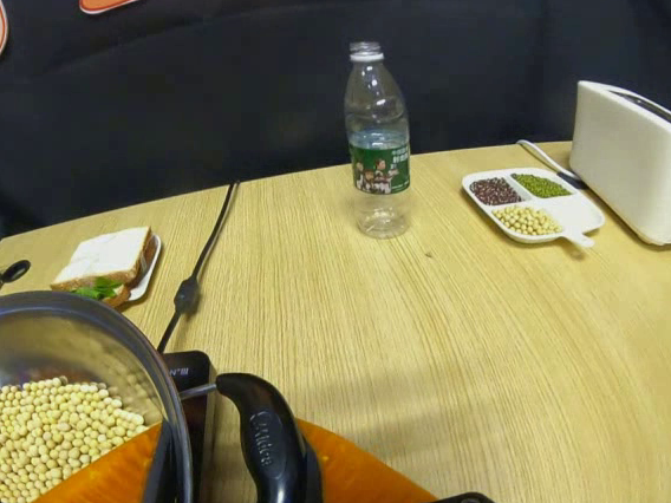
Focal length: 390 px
Need depth of point (x=489, y=43) from the camera. Report lengths in centimetres. Number only.
52.0
depth check: point (x=47, y=465) beyond point (x=24, y=407)?
no
What's the range from the camera to point (x=252, y=291) (centimetres)? Number only.
35.3
How far is it from point (x=47, y=465) over to point (x=252, y=291) (centimetres)? Number only.
25.3
Who is nearer to the camera, point (x=286, y=39) or point (x=442, y=272)?
point (x=442, y=272)
